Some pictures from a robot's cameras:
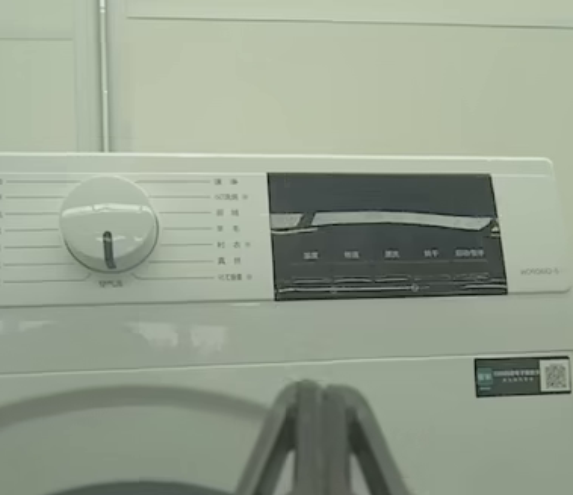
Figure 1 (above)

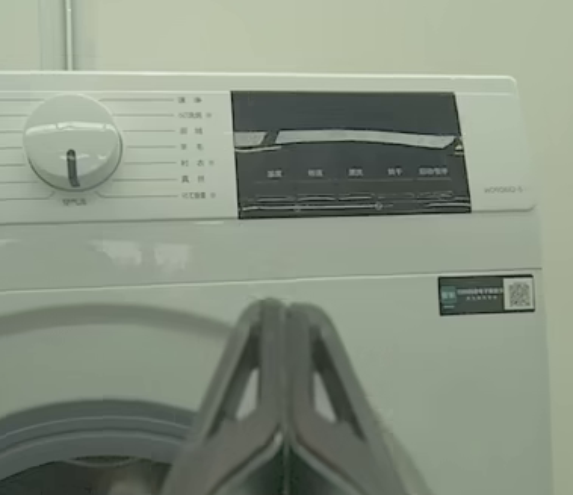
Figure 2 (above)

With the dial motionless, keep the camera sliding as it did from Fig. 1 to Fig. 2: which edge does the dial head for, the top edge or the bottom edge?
the top edge
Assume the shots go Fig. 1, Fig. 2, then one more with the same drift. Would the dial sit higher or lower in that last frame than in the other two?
higher
